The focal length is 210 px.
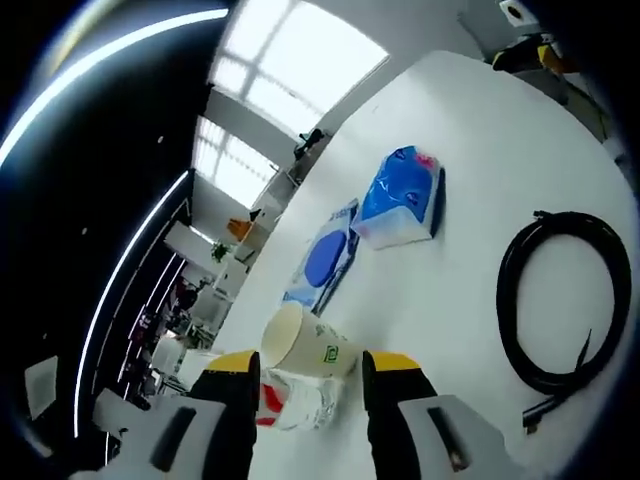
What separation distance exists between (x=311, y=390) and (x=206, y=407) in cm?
15.4

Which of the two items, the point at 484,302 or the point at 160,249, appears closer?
the point at 484,302

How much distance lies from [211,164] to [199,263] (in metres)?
2.509

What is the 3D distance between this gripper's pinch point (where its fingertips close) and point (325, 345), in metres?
0.070

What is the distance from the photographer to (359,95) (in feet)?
6.712

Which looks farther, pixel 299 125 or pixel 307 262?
pixel 299 125

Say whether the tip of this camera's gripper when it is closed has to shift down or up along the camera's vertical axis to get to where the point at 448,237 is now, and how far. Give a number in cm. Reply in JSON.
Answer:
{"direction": "up", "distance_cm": 6.8}

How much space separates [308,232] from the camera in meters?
0.594

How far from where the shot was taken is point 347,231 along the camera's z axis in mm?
355

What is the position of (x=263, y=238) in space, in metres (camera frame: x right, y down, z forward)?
(-0.894, -0.256, 3.475)

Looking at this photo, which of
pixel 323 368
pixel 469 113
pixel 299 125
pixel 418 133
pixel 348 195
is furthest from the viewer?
pixel 299 125

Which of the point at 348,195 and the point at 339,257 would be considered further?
the point at 348,195

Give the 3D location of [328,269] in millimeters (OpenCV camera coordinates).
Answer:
(19, 25, 342)

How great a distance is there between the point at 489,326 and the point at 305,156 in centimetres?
305.6

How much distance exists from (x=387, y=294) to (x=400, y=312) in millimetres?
33

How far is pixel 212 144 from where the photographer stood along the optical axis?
372.5 cm

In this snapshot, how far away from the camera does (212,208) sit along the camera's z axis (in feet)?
17.774

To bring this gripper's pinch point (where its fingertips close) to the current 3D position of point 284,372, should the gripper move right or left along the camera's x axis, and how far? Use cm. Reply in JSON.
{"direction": "left", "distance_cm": 2.7}

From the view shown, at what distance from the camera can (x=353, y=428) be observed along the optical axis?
0.148m

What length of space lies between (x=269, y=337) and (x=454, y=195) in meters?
0.272

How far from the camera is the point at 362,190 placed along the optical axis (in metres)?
0.450

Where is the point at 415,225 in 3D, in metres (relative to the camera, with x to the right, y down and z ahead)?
(0.107, -0.031, 0.210)

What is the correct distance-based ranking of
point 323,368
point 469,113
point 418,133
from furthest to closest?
point 418,133, point 469,113, point 323,368

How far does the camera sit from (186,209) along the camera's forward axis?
16.899 feet

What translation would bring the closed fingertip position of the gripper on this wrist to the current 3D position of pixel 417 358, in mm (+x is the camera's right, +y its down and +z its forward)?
(90, 40, 28)

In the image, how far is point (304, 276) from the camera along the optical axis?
0.383 meters

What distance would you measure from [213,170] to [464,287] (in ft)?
17.720
